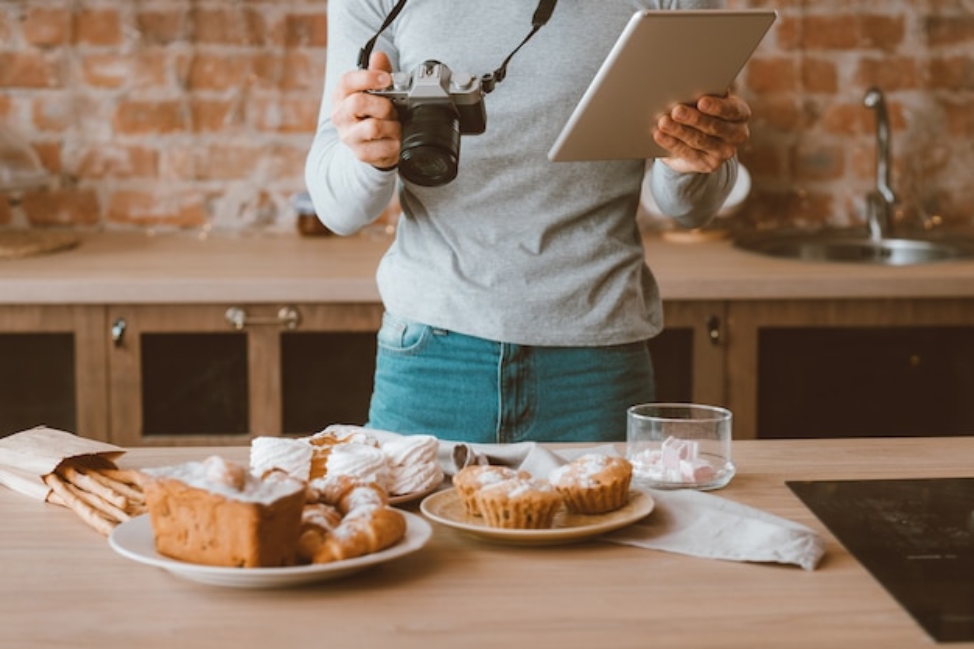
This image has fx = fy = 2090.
* **the black dslr camera seen at (434, 119) aperture needed:** 12 centimeters
* **the white tablet actual length:** 26 centimeters
* **the white cloth napkin seen at (669, 511) ↔ the white tablet seen at (657, 78) distance:** 45 centimeters
* **approx. length of the white plate seen at (259, 578):** 26 centimeters
* **closest to lens, the black dslr camera seen at (434, 119) or the white plate seen at (259, 578):** The white plate
